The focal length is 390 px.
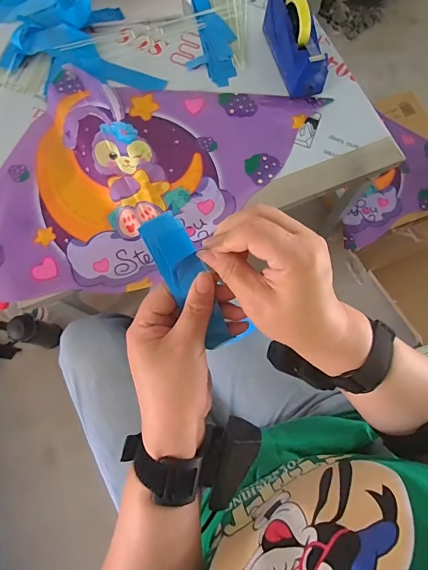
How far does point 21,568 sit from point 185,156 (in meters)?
1.038

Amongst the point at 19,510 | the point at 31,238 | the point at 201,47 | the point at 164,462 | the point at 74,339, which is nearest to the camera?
the point at 164,462

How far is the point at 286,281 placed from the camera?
259mm

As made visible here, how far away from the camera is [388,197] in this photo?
3.452ft

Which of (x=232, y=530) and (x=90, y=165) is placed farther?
(x=90, y=165)

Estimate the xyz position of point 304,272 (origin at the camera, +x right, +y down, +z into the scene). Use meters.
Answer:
(0.059, -0.009, 0.253)

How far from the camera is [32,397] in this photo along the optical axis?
1.064 meters

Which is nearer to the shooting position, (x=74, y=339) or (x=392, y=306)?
(x=74, y=339)

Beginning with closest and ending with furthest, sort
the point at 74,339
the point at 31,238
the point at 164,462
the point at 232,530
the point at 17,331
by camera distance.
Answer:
the point at 164,462 → the point at 232,530 → the point at 74,339 → the point at 31,238 → the point at 17,331

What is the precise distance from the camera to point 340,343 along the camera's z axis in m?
0.294

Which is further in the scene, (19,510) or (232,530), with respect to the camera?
(19,510)

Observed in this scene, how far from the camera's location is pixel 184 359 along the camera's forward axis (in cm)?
28.1

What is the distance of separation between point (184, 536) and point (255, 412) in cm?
26.1

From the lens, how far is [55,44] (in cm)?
77.4

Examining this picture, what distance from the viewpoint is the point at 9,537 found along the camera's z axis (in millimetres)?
991

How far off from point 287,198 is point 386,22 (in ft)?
3.558

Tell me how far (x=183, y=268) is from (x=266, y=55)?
0.709 metres

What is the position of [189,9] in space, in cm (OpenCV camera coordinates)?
(-5.4, -61.3, 81.8)

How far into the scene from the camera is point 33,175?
713 millimetres

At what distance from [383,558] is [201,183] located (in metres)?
0.626

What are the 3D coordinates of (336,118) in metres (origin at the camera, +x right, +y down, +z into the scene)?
(0.252, -0.342, 0.767)

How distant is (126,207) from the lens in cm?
70.4

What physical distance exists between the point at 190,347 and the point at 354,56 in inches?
59.27
